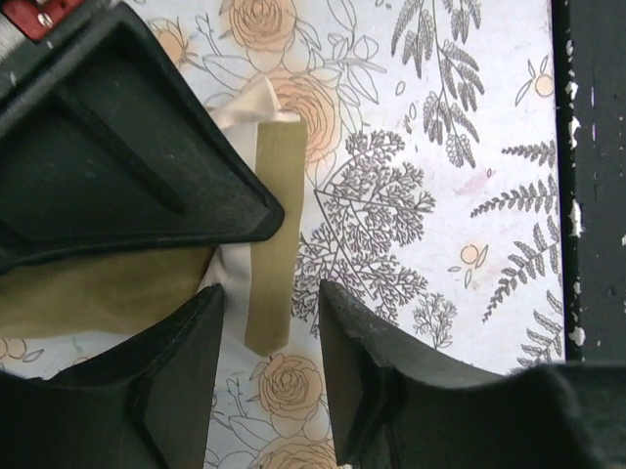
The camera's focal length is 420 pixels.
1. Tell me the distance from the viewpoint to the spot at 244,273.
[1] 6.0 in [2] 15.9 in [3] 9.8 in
[1]
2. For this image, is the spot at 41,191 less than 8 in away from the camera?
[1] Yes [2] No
[1]
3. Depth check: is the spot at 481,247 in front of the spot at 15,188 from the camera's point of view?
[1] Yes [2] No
[2]
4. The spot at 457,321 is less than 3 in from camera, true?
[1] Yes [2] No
[2]
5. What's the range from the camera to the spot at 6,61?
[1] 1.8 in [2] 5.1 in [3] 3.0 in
[3]
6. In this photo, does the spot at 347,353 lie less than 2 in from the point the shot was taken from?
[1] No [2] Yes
[1]
